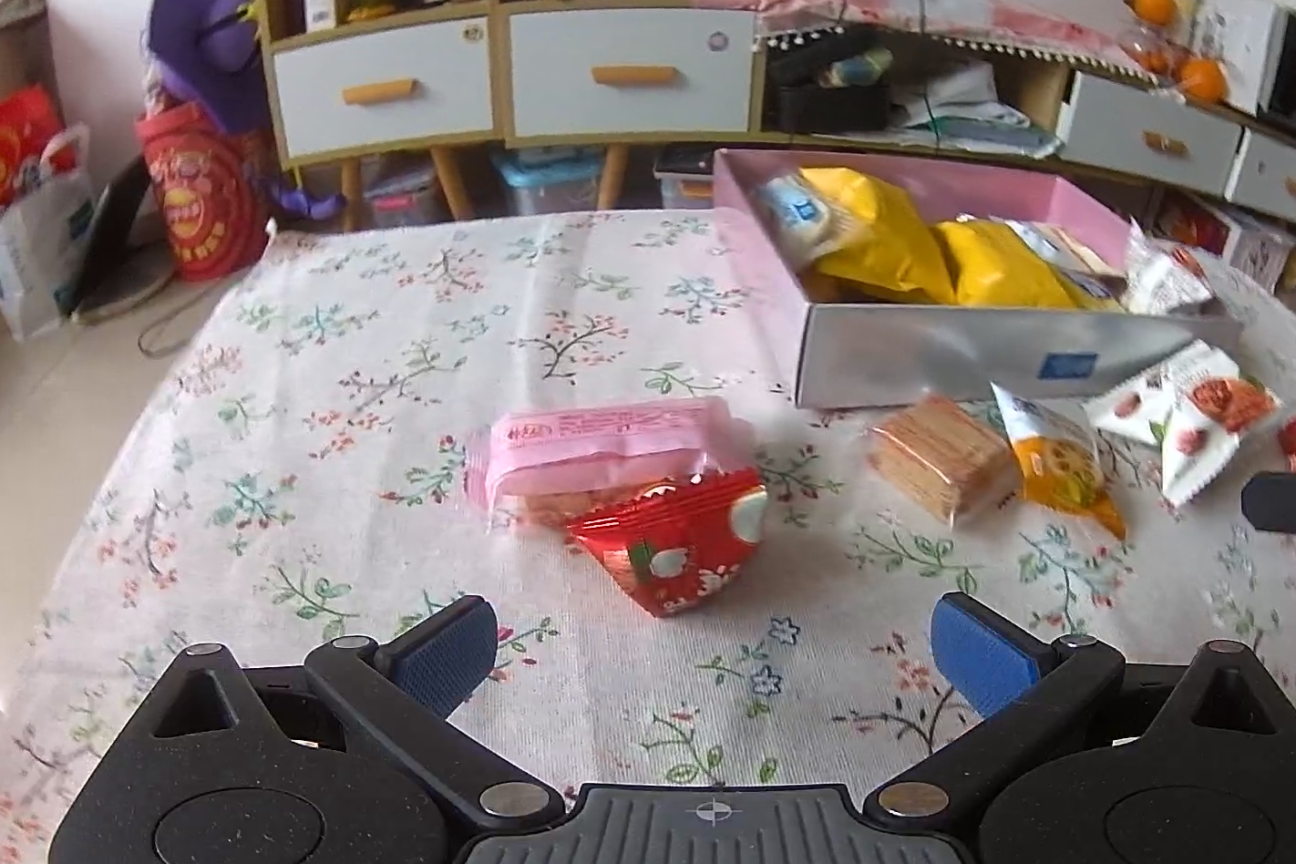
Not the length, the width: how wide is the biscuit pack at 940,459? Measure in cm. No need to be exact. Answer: 5 centimetres.
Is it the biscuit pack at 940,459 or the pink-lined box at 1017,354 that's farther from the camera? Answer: The pink-lined box.
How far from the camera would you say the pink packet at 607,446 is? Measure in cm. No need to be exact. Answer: 21 centimetres.
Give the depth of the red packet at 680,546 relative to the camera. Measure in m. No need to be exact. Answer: 0.16 metres.
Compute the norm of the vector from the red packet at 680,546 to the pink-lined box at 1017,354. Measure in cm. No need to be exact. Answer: 18 centimetres.
